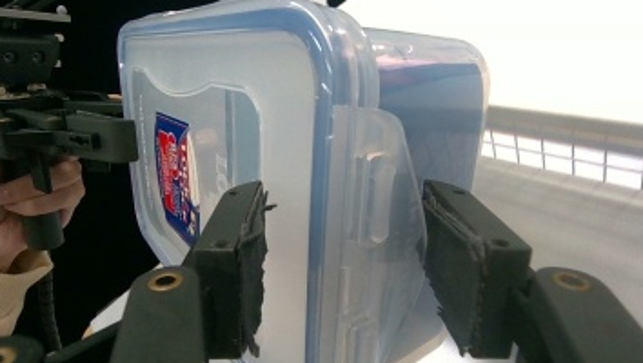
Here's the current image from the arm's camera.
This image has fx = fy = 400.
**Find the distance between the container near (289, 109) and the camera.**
About 3.6 inches.

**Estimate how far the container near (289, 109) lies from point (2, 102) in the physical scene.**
Straight line: 9.7 inches.

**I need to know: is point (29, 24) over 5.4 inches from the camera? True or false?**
true

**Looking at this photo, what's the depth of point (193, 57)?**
6.1 inches or so.

